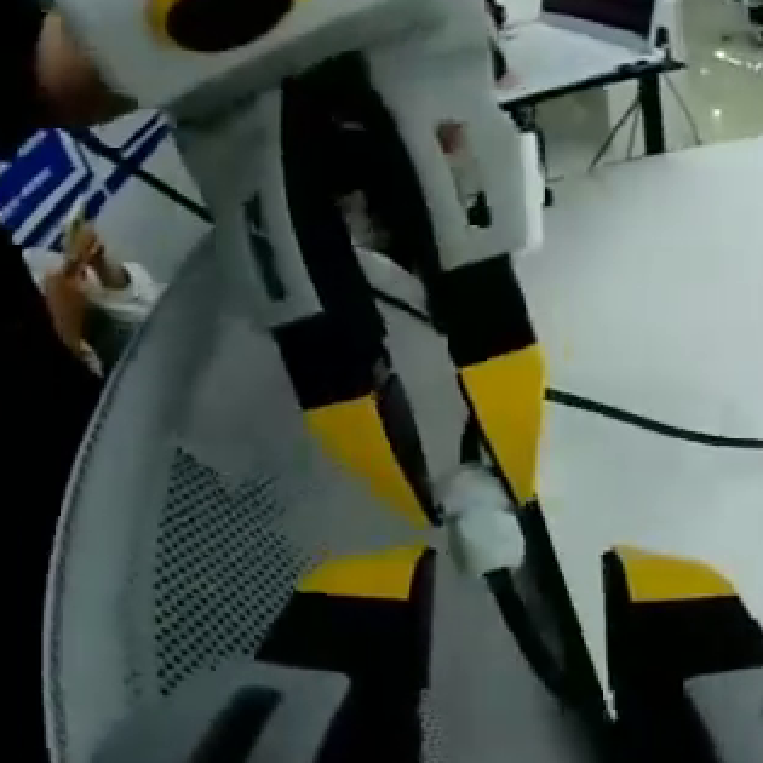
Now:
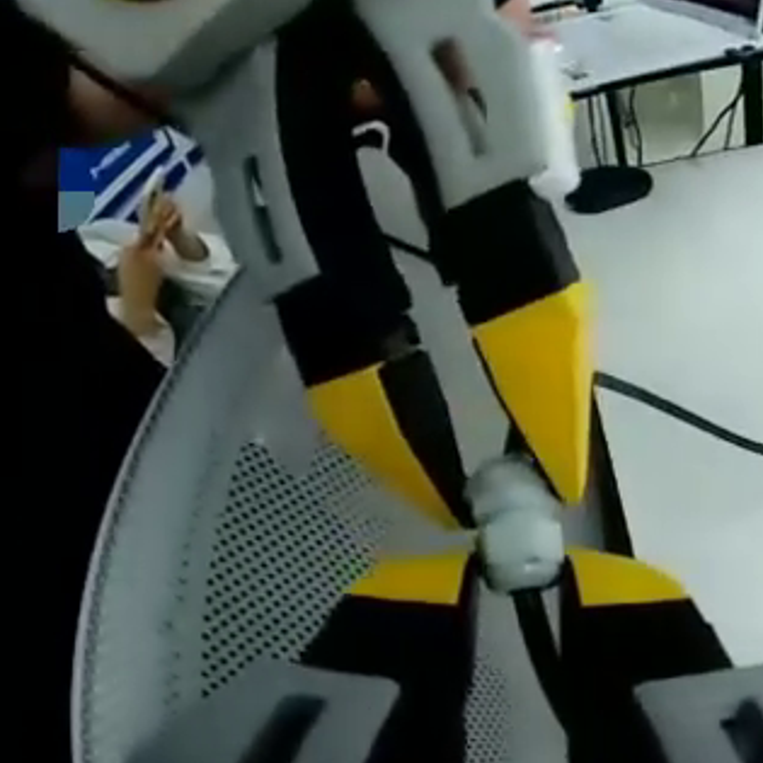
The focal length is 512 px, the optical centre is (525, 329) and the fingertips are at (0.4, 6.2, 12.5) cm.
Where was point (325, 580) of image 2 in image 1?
[261, 582]
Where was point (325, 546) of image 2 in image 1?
[261, 549]
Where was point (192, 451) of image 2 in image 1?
[131, 463]
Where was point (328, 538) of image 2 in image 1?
[259, 544]
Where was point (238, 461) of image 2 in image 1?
[173, 473]
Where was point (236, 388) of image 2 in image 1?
[166, 406]
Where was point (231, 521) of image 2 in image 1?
[171, 530]
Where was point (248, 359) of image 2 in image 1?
[178, 380]
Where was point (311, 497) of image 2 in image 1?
[244, 504]
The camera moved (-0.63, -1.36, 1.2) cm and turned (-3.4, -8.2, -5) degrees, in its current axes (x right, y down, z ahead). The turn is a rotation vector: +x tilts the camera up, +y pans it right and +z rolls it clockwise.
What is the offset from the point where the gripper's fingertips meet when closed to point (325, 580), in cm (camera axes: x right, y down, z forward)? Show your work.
Match in image 1: (261, 582)
Lens distortion: too large to triangulate
Estimated depth ≈ 15.6 cm
Right of the camera ≈ -7.1 cm
Down from the camera ≈ 8.9 cm
Offset = (right, down, depth) − fingertips = (-7.1, 8.9, 15.6) − (0.4, 6.2, 12.5) = (-7.5, 2.7, 3.1) cm
Between the fingers? no
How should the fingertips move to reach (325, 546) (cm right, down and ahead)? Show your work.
Match in image 1: (261, 549)
Lens distortion: too large to triangulate
Estimated depth ≈ 16.5 cm
Right of the camera ≈ -7.3 cm
Down from the camera ≈ 7.9 cm
Offset = (right, down, depth) − fingertips = (-7.3, 7.9, 16.5) − (0.4, 6.2, 12.5) = (-7.7, 1.7, 4.0) cm
Between the fingers? no
